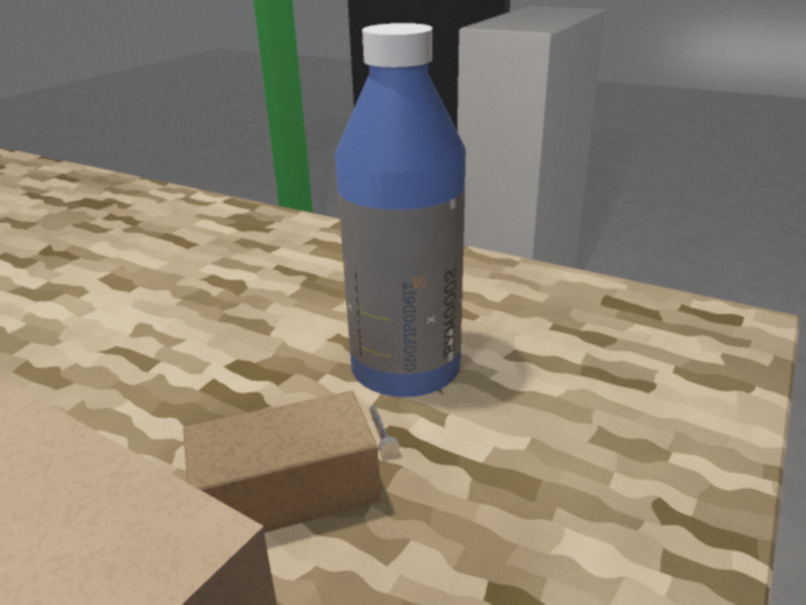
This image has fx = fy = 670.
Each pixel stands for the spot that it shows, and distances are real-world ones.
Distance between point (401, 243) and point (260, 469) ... 12 centimetres
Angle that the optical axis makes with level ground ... 30 deg
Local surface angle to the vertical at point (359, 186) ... 0 deg
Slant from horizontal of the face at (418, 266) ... 90 deg
